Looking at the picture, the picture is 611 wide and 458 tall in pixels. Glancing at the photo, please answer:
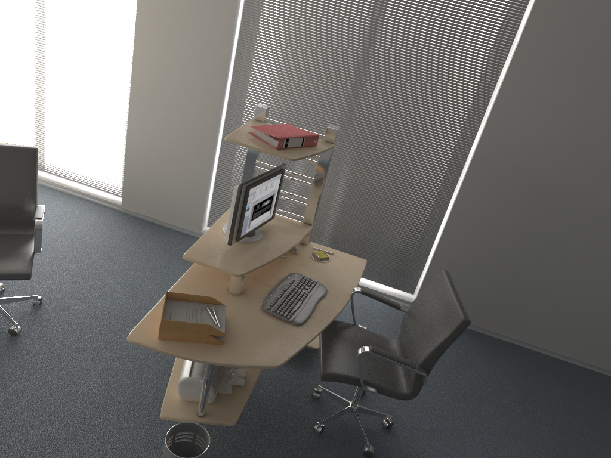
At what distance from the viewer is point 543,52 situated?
3.57 metres

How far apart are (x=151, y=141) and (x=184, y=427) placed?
2.72m

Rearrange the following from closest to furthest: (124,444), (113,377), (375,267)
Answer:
(124,444) → (113,377) → (375,267)

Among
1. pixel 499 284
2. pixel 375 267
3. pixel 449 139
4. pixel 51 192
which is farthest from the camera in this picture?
pixel 51 192

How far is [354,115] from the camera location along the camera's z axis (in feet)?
13.5

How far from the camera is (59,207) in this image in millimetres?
4713

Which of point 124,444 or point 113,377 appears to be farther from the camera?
point 113,377

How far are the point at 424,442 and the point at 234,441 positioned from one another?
1.19m

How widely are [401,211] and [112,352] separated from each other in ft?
7.96

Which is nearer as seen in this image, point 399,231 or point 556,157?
point 556,157

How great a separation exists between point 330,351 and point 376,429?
69cm

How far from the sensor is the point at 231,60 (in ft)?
13.7

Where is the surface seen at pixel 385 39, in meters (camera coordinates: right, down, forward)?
(0.58, -1.38, 3.84)

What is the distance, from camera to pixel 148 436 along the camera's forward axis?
287cm

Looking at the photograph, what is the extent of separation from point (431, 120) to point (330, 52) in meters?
0.92

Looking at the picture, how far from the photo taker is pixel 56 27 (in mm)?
4411

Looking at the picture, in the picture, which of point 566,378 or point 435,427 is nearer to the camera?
point 435,427

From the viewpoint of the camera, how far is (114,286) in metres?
3.92

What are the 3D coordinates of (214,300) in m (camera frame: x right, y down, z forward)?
(-0.46, 0.37, 2.69)

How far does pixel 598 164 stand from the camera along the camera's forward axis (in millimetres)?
3768

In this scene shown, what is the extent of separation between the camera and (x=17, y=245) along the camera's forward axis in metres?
3.21

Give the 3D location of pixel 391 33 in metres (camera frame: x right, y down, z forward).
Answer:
(0.62, -1.41, 3.81)

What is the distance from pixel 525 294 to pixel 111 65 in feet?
13.1
